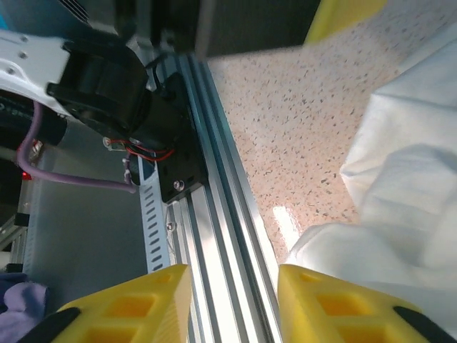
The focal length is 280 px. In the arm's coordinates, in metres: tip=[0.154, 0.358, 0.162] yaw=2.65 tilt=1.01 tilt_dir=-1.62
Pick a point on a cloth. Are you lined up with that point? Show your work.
Cloth: pixel (398, 169)
Where the gripper would land, going straight down: (348, 286)
Error right in the image ≈ 0.052 m
Error up in the image ≈ 0.060 m
Image right, in the arm's axes = (cos(yaw), sin(yaw)) = (cos(2.65), sin(2.65)) = (-0.882, 0.472)
Image up, in the arm's axes = (-sin(yaw), cos(yaw)) = (-0.472, -0.882)
Move = error right * image right + error up * image up = 0.052 * (-0.882, 0.472) + 0.060 * (-0.472, -0.882) = (-0.074, -0.028) m
New position = tip + move = (0.154, 0.358) + (-0.074, -0.028) = (0.080, 0.330) m
Length of the move = sqrt((-0.074)^2 + (-0.028)^2) = 0.079 m
Lined up (within 0.02 m)? 0.079 >= 0.02, so no
